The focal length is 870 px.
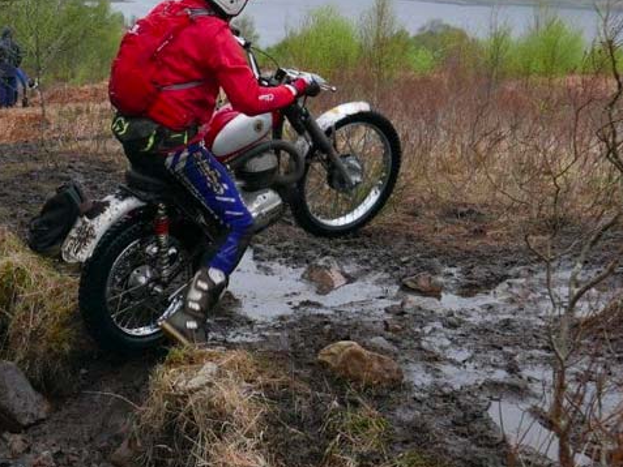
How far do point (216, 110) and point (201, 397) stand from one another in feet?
6.49

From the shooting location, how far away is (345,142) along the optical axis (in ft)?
20.7

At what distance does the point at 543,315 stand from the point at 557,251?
133cm

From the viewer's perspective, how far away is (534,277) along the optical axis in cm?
603

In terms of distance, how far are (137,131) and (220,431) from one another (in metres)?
1.67

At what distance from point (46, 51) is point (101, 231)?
58.1 feet

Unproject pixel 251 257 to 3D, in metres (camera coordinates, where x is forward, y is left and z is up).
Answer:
(6.45, 0.45, -0.18)

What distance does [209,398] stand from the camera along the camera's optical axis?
157 inches

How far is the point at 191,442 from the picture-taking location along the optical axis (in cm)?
392

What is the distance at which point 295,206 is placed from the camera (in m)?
6.15

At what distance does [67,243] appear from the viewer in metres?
4.56

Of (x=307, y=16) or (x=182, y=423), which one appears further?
(x=307, y=16)

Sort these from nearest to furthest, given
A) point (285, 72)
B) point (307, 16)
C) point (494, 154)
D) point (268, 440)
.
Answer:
point (268, 440) < point (285, 72) < point (494, 154) < point (307, 16)

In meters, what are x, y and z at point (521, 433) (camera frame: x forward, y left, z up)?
(4.11, -0.98, -0.93)

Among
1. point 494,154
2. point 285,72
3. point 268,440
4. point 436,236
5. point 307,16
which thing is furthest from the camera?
point 307,16

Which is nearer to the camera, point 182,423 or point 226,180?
point 182,423

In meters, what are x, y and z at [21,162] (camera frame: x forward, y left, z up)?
(9.02, 3.05, 0.75)

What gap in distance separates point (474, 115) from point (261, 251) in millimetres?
5883

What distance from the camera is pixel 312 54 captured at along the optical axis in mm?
19228

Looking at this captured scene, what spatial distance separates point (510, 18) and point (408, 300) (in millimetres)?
18567

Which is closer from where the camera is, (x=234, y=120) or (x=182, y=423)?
(x=182, y=423)

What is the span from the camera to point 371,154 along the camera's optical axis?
21.3 ft

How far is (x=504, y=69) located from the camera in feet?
69.0
